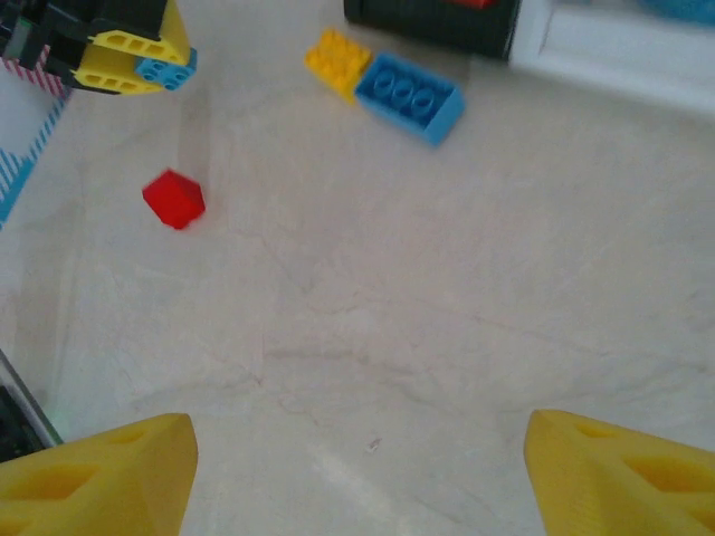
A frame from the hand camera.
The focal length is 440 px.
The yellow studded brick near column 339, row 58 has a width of 3.3 cm.
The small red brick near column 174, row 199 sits 34.4 cm from the camera.
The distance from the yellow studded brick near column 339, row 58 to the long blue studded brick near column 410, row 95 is 7.0 cm.
